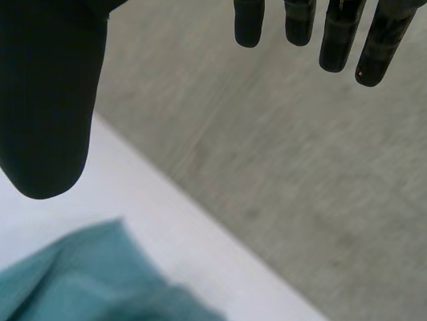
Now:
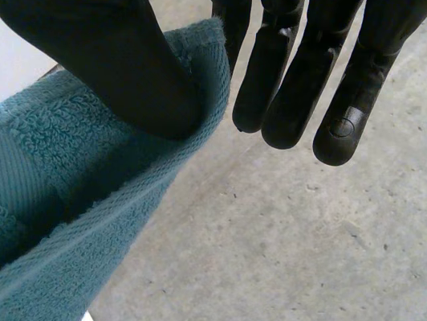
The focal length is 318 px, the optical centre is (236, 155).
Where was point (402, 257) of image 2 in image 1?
out of view
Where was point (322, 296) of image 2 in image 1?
[422, 123]
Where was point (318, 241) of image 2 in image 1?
[408, 67]
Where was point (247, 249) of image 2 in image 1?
[329, 97]
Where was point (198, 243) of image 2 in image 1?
[274, 104]
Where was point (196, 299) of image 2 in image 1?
[286, 158]
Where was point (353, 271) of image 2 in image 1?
out of view
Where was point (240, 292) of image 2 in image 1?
[330, 141]
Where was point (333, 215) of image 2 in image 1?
[423, 33]
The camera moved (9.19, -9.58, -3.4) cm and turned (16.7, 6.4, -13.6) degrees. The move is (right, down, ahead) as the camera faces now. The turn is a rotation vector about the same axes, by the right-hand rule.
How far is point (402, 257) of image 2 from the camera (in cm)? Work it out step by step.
In image 1: out of view, so can't triangulate
Estimated depth ≈ 63.7 cm
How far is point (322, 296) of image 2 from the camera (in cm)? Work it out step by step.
In image 1: (422, 123)
Lens distortion: small
Without the rotation = (422, 123) rotated by (-16.7, -6.4, 13.6) degrees = (374, 255)
Disparity in x = 374 - 322 = 52 px
Pixels from centre = 374 - 236 = 138 px
Depth = (focal length * move right - pixels from centre * move ahead) / disparity = (318 * 9.19 - 138 * (-3.4)) / 52 = (2922.42 - (-469.2)) / 52 = 3391.62 / 52 = 65.2 cm
